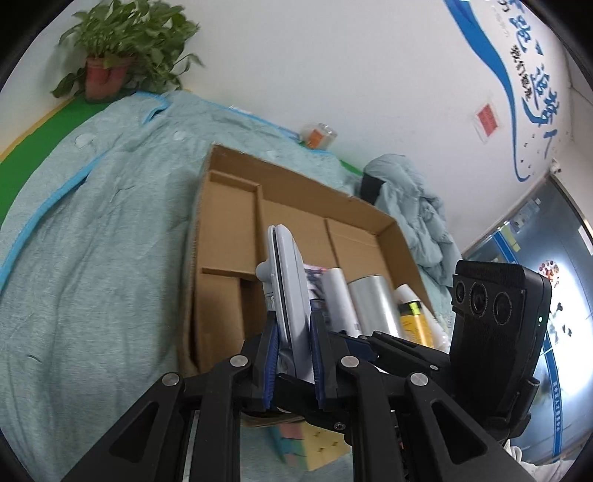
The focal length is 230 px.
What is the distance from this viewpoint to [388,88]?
696 millimetres

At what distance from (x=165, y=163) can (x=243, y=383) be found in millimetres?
452

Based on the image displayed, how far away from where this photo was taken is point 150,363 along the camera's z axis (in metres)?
0.19

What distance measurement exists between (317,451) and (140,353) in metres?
0.22

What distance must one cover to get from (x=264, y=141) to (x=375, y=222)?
0.43 m

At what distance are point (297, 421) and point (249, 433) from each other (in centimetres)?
7.0

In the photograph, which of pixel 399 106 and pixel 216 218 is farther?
pixel 399 106

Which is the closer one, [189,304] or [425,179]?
[189,304]

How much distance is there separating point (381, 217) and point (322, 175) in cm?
27.5

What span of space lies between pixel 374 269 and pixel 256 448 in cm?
45.6

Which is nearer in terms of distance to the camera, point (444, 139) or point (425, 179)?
point (425, 179)

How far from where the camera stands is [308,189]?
17.95 inches

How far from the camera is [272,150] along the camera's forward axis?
0.65 m

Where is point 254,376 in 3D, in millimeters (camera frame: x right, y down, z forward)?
(-15, 43, 73)

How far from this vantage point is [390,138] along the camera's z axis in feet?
3.03

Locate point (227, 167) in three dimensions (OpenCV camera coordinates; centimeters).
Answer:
(-12.4, -16.1, 37.5)

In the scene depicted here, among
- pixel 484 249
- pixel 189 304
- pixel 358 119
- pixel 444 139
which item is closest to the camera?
pixel 189 304

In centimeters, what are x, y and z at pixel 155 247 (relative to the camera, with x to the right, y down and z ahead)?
(-19.8, -1.3, 27.4)

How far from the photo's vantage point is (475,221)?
5.903 feet

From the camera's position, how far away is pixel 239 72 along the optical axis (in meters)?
0.57

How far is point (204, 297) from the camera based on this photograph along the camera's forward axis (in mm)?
238

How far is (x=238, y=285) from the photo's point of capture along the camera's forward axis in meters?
0.27

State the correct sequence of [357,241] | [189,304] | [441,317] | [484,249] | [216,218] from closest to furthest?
[189,304] < [216,218] < [357,241] < [441,317] < [484,249]
